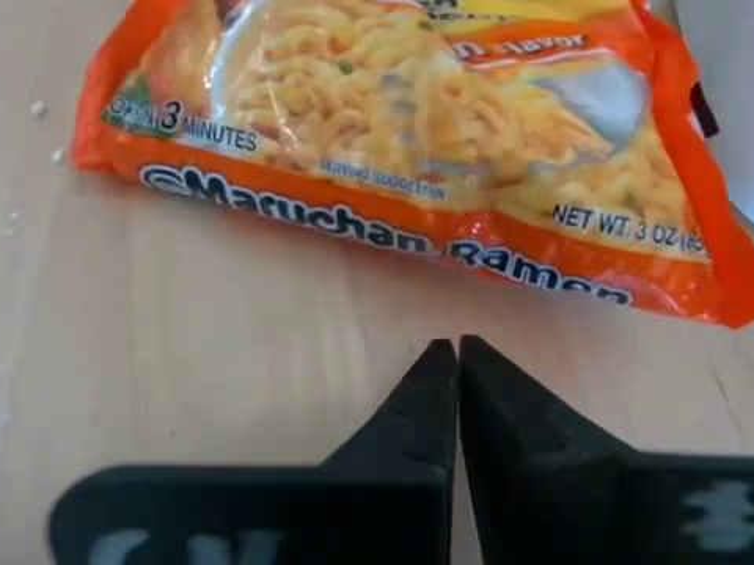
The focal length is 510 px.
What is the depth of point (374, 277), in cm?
11.8
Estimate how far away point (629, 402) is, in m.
0.12
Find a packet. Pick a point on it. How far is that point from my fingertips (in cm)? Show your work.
Where the fingertips would meet: at (450, 369), depth ≈ 10.9 cm
Packet: at (418, 142), depth ≈ 9.9 cm
Ahead = object depth - fingertip depth = 9.9 - 10.9 = -1.0 cm
Right of the fingertips ≈ -0.7 cm
Down from the fingertips ≈ -4.5 cm
Total distance = √(ahead² + right² + down²) = √((-1.0)² + (-0.7)² + (-4.5)²) = 4.7 cm
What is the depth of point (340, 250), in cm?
11.9
